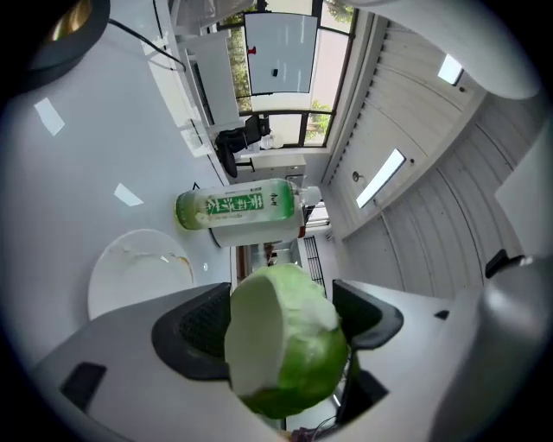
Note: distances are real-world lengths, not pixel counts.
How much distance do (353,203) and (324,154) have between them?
4.684 feet

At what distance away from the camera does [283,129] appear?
8.621ft

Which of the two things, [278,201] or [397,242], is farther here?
[397,242]

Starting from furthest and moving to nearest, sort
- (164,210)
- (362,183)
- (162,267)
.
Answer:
(362,183)
(164,210)
(162,267)

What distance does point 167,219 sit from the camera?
0.15 metres

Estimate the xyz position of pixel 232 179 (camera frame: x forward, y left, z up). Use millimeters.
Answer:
(2854, 1070, 961)

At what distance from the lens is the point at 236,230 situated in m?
0.30

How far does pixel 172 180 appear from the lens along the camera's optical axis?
0.17 meters

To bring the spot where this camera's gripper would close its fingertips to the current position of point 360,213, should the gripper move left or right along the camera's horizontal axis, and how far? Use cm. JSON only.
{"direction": "right", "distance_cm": 179.8}

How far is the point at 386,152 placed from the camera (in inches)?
63.84

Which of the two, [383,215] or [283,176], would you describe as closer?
[383,215]

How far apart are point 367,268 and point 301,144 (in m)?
3.34

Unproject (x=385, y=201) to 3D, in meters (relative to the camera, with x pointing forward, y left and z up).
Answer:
(1.677, -1.655, 0.294)

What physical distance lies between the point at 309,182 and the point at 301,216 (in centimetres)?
399.6

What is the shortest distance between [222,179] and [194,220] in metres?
0.27

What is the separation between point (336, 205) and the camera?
11.835 feet

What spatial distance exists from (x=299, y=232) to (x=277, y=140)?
2.48 metres

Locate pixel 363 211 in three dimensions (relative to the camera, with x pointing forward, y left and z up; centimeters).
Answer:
(250.2, -180.8, 20.4)

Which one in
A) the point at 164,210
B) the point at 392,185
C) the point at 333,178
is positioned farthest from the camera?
the point at 333,178

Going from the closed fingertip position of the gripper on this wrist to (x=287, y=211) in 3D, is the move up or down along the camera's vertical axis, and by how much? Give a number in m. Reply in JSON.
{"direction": "up", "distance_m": 0.066}

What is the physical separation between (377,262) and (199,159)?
305.6 cm

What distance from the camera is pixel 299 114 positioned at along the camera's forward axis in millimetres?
2307

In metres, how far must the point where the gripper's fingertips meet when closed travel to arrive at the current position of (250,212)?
0.10

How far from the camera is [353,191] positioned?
2745 millimetres

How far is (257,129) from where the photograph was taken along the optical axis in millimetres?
1768

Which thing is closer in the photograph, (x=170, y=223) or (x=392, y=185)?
(x=170, y=223)

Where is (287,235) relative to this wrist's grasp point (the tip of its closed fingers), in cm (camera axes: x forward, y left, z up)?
(21.5, -1.4, 1.7)
